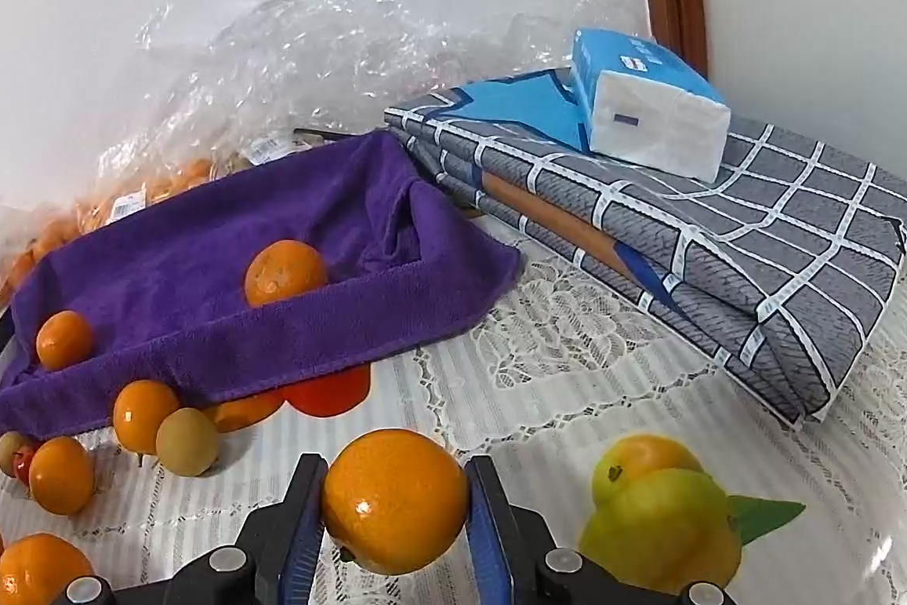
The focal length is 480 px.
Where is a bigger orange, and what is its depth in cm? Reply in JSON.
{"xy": [393, 497], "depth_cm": 9.5}
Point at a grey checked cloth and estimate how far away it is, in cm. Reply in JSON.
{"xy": [771, 267], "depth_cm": 15.0}
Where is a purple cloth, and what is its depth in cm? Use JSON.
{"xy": [153, 281], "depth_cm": 31.2}
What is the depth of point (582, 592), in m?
0.069
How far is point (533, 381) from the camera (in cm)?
17.8
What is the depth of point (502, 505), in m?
0.096
